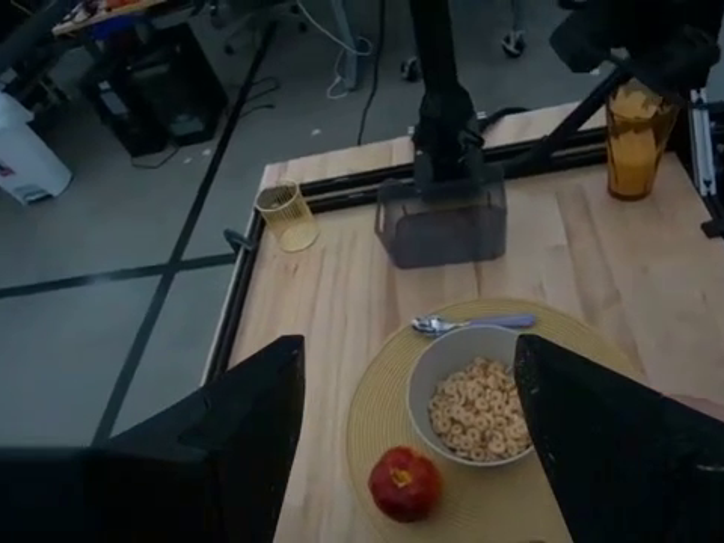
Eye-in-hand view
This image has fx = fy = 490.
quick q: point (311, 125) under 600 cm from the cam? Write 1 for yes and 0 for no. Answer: 1
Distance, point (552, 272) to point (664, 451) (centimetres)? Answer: 67.9 cm
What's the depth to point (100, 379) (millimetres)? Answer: 2057 mm
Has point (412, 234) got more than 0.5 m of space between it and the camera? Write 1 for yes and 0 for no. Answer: 1
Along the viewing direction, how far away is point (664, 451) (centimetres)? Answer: 6.0 cm
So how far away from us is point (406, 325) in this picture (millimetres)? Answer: 708 mm
